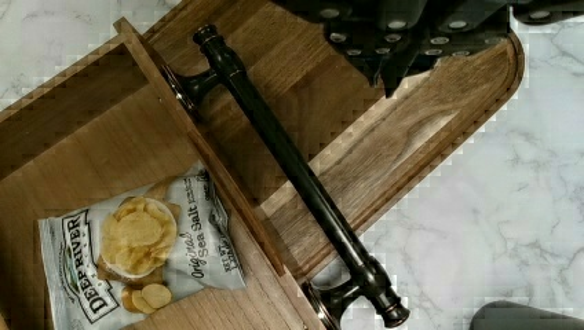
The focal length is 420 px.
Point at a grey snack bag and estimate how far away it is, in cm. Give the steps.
Pixel: (200, 261)
Endpoints: (48, 281), (226, 224)
Size in the image = sqrt((226 - 48)**2 + (281 - 224)**2) = 187 px
Actual size ~ 16.7 cm
Depth = focal length * actual size / size in the image = 420 * 16.7 / 187 = 37.5 cm
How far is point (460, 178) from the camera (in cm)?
44.6
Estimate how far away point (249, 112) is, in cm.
38.5
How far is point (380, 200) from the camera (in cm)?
43.4
